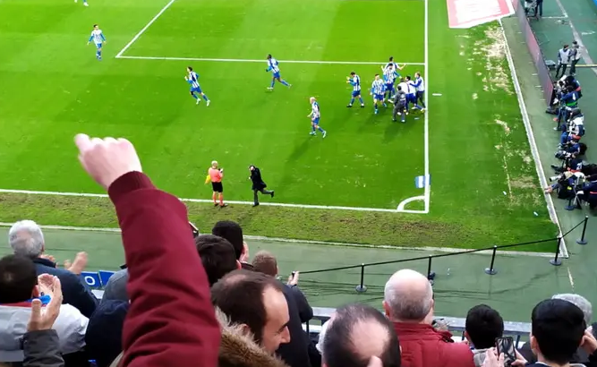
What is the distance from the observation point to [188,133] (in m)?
19.3

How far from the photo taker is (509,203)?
16040 millimetres

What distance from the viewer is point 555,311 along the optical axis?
427 centimetres

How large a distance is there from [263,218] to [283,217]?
0.47m

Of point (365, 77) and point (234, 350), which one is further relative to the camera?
point (365, 77)

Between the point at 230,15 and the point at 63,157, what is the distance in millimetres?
12401

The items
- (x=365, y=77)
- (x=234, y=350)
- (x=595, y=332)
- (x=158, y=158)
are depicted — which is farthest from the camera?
(x=365, y=77)

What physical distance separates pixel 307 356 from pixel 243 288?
0.96m

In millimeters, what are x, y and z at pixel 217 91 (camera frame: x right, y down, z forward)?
(-2696, -3066, 21708)

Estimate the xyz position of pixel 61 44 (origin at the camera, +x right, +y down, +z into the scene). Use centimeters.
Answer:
(-941, -553, 2542)

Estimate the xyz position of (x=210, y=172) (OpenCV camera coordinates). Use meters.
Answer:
(-2.07, -0.26, 15.30)

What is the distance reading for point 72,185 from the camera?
17.0 meters

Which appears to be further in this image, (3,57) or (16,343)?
(3,57)

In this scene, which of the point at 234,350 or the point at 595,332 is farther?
the point at 595,332

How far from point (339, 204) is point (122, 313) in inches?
469

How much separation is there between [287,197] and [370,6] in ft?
50.5

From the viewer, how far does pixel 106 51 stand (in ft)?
81.3

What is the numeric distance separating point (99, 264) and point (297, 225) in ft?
15.0

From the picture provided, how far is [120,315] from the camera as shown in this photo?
4.48m

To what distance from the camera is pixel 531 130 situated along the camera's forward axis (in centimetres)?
1933

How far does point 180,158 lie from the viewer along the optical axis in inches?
712

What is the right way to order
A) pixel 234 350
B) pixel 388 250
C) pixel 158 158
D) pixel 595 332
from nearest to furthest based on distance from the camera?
pixel 234 350
pixel 595 332
pixel 388 250
pixel 158 158

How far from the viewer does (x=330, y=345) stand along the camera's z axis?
3.07 m
